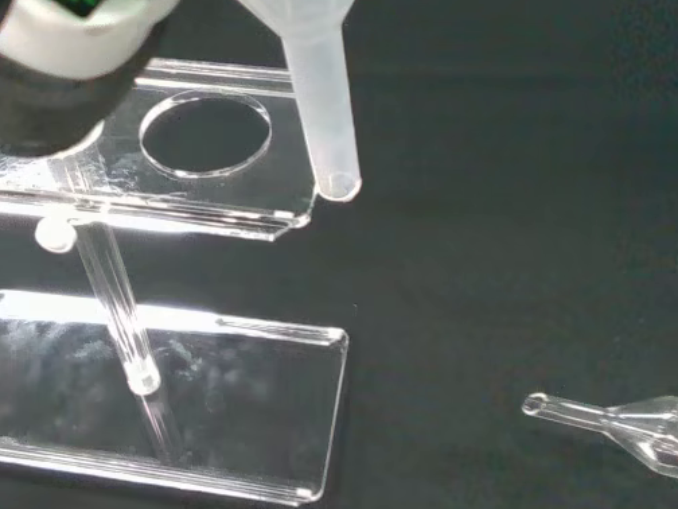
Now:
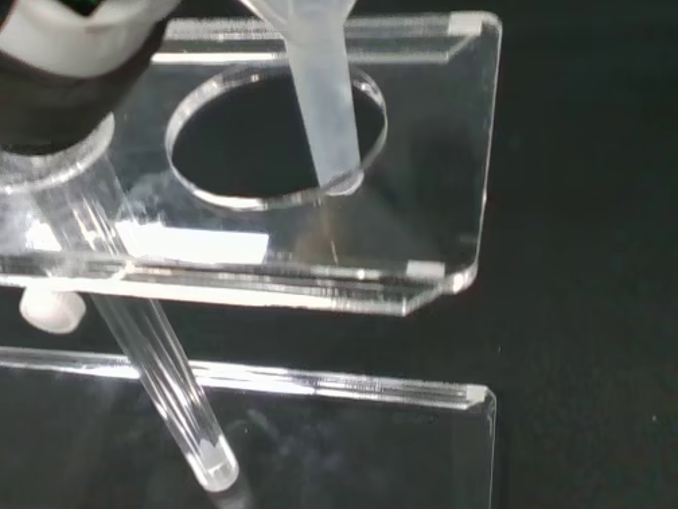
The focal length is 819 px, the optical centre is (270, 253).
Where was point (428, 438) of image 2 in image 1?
[299, 364]
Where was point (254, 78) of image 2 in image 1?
[195, 99]
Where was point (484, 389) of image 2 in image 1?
[341, 331]
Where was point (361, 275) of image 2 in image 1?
[249, 216]
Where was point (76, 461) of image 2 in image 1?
[33, 373]
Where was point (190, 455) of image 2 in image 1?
[126, 364]
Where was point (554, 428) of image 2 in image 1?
[387, 360]
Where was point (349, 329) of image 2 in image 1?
[248, 287]
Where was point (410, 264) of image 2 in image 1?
[276, 211]
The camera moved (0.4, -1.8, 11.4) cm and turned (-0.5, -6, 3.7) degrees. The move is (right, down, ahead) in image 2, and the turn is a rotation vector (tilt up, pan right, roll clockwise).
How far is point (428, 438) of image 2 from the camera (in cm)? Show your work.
Match in image 1: (299, 364)
Lens distortion: small
With the camera's turn undone = (299, 364) rotated by (0.5, 6, -3.7) degrees = (392, 353)
Disparity in y = 353 - 438 = -85 px
Pixels from centre = 353 - 253 = 100 px
Depth = (focal length · move down - pixels from centre · move ahead) / disparity = (819 · (-1.8) - 100 · 11.4) / (-85) = (-1474.2 - 1140) / (-85) = -2614.2 / (-85) = 30.8 cm
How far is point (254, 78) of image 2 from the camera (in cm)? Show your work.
Match in image 1: (195, 99)
Lens distortion: small
With the camera's turn undone = (195, 99) rotated by (0.5, 6, -3.7) degrees = (271, 95)
Disparity in x = 271 - 254 = 17 px
Pixels from centre = 271 - 270 = 1 px
Depth = (focal length · move right - pixels from centre · move ahead) / disparity = (819 · 0.4 - 1 · 11.4) / 17 = (327.6 - 11.4) / 17 = 316.2 / 17 = 18.6 cm
